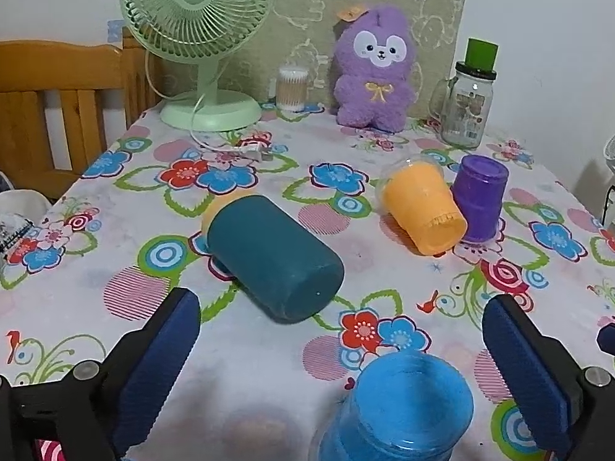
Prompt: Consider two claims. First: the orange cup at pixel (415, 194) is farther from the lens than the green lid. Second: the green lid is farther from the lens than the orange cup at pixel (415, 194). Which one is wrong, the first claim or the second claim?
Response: The first claim.

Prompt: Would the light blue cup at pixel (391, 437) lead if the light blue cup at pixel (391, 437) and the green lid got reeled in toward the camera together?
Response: Yes.

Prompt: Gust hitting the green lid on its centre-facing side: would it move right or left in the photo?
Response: Right.

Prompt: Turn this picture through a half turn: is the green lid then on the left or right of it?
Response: Left.

